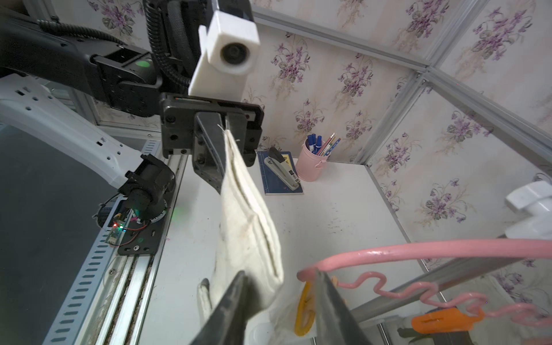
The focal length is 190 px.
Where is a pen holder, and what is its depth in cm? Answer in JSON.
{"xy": [309, 166], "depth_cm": 64.7}
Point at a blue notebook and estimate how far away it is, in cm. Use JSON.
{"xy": [274, 186], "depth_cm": 62.8}
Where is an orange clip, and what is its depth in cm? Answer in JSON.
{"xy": [447, 320], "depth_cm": 21.4}
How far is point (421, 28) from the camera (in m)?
0.569
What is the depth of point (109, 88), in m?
0.227
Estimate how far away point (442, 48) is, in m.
0.587
